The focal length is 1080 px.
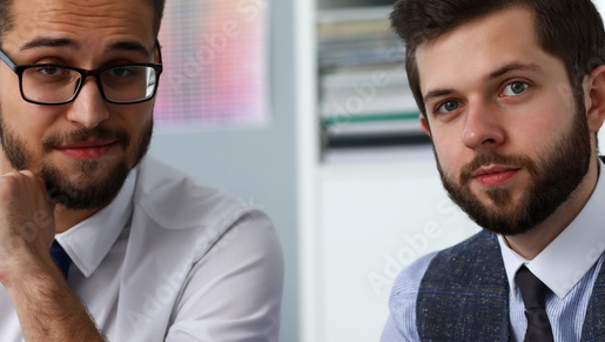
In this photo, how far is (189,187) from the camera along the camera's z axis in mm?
1659

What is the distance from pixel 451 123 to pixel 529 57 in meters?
0.13

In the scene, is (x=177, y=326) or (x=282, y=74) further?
(x=282, y=74)

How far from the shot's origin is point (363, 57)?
258 centimetres

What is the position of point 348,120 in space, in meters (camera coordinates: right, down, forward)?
(0.11, -0.12, 2.61)

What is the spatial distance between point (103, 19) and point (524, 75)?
0.58 meters

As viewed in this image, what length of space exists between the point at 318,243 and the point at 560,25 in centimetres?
134

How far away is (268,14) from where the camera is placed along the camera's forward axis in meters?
3.34

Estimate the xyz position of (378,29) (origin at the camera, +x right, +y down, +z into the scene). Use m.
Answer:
(0.18, -0.33, 2.57)

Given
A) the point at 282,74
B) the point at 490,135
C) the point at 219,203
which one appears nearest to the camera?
the point at 490,135

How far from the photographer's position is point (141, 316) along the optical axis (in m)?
1.51

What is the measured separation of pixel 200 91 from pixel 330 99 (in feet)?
3.01

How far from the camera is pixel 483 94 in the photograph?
1354mm

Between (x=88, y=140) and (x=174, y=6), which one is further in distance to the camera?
(x=174, y=6)

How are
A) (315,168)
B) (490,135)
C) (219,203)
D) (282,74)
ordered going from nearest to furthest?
(490,135) → (219,203) → (315,168) → (282,74)

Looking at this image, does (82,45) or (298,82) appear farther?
(298,82)

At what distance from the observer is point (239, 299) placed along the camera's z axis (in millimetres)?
1497

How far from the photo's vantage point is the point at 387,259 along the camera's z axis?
2.58m

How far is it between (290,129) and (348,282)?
0.82 m

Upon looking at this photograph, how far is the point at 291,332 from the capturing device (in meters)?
3.34

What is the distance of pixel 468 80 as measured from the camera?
1.36 m

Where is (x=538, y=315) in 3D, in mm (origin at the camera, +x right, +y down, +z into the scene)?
(299, 183, 1360)

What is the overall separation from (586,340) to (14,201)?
0.74 meters
